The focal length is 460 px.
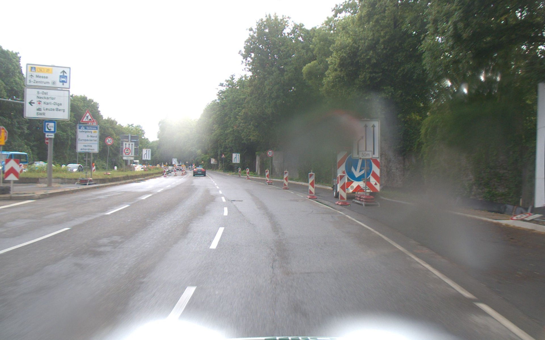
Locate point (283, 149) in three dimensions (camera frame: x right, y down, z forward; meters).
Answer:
(0.88, -2.46, 66.60)

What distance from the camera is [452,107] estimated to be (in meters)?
24.2

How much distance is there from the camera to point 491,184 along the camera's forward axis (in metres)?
20.3

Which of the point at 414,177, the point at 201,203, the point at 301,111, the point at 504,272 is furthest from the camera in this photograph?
the point at 301,111

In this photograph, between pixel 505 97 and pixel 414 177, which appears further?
pixel 414 177

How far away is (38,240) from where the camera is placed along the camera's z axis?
8817mm

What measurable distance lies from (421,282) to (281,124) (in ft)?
167

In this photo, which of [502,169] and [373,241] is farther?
[502,169]

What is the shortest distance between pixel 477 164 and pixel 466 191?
127 cm

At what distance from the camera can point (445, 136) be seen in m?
21.8

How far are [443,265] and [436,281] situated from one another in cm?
97

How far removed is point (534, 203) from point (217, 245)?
1176 cm

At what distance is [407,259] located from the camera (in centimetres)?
763

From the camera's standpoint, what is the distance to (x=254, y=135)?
65.5 m

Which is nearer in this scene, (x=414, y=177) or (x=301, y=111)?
(x=414, y=177)

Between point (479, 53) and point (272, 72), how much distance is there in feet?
144

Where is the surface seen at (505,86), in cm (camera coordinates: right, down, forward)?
(1165, -393, 2336)

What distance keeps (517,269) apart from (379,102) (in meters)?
21.8

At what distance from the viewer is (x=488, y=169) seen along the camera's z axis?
2011 centimetres

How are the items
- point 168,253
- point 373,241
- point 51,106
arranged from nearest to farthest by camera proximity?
point 168,253 < point 373,241 < point 51,106

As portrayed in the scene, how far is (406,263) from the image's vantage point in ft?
23.9

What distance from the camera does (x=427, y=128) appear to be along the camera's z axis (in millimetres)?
22837

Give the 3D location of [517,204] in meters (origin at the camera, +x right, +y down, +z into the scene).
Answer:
(10.46, 1.54, 19.94)
